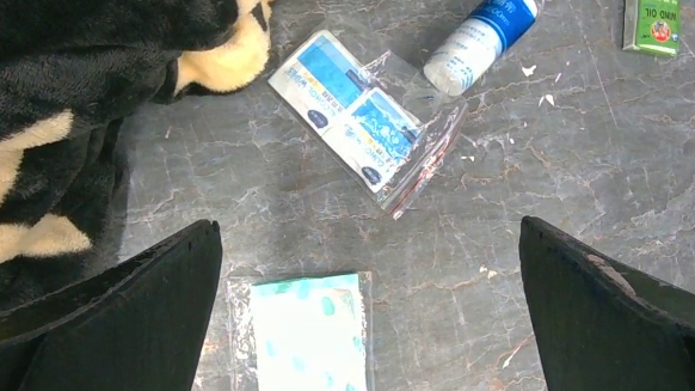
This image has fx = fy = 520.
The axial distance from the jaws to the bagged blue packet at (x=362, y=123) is 15 centimetres.
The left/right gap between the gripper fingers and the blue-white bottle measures 7 centimetres to the right.
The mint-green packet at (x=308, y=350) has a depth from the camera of 32 centimetres.
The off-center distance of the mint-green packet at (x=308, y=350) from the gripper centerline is 4 centimetres to the left.
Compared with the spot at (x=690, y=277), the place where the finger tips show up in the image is higher.
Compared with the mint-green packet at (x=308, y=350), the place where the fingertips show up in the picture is higher.
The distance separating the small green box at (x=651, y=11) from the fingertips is 32 centimetres.
